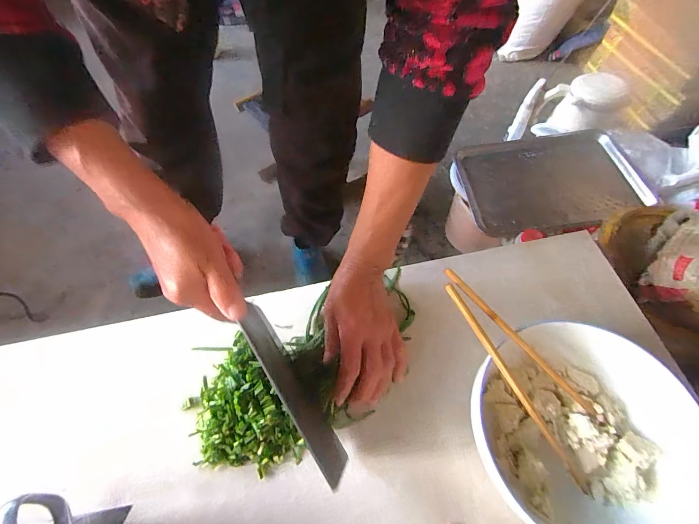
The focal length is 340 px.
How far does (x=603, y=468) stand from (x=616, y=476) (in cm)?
1.0

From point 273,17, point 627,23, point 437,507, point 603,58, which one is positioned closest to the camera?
point 437,507

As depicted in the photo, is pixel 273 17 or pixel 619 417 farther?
pixel 273 17

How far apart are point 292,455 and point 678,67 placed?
1260mm

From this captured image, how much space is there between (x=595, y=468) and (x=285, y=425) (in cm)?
29.0

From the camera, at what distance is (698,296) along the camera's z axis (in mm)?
475

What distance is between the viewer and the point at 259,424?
333 mm

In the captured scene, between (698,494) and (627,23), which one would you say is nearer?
(698,494)

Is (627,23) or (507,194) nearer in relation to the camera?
(507,194)

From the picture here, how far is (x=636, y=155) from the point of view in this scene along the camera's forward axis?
0.740m

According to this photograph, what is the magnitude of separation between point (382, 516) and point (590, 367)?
253mm

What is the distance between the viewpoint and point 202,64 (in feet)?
1.714

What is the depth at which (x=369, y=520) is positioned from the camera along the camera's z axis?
12.54 inches

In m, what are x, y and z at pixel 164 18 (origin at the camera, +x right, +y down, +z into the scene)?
(-0.220, -0.289, 0.403)

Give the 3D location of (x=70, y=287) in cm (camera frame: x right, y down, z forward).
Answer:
(-72.9, 6.6, 88.8)

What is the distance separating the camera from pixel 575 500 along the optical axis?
29.8cm

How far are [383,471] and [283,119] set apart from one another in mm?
469

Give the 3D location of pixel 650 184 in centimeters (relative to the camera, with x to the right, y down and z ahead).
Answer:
(61.8, -15.9, 69.6)

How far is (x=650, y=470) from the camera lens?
0.296 m

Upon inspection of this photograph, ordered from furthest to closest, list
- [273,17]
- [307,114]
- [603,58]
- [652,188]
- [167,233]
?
[603,58] > [652,188] > [307,114] > [273,17] > [167,233]

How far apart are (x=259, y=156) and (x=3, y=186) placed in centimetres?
80.0

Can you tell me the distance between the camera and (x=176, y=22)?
0.405 meters

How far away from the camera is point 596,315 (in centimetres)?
39.2
